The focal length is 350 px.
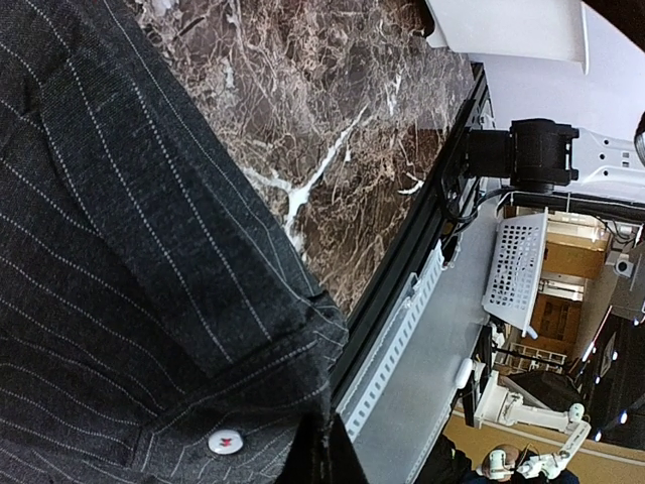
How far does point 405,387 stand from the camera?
395 millimetres

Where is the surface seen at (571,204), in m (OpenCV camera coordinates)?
(0.529, -0.080, 0.569)

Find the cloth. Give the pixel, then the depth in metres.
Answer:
[122, 253], 0.101 metres

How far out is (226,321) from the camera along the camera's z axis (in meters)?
0.124

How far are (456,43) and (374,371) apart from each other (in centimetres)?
34.3

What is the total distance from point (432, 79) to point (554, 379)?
2737 millimetres

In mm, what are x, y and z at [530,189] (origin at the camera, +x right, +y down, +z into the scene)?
(254, -64, 347)

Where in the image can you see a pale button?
[224, 441]

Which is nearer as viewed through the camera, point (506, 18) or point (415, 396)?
point (506, 18)

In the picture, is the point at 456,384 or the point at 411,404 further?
the point at 456,384

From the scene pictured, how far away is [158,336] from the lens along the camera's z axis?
4.53 inches

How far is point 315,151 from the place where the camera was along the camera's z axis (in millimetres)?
213

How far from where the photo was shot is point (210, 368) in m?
0.120

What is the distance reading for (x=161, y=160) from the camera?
0.338 ft

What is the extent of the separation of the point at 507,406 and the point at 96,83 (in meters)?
1.066

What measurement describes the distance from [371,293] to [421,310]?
0.120m

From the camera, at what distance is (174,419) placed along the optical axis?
0.116 m

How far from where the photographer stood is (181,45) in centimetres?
13.3

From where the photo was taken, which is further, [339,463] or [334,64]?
[334,64]
